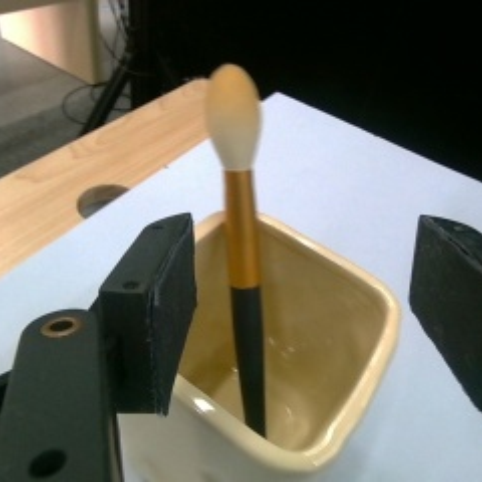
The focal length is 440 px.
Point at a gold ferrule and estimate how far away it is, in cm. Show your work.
Pixel: (242, 219)
Edge pixels: (237, 170), (245, 289)
Span in pixels = √((245 − 237)² + (289 − 170)²) = 119 px
Physical span ≈ 4.5 cm
Depth = focal length × physical span / span in pixels = 440 × 4.5 / 119 = 16.6 cm
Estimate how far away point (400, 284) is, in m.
0.319
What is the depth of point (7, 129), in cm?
142.6
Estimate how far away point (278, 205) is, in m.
0.361
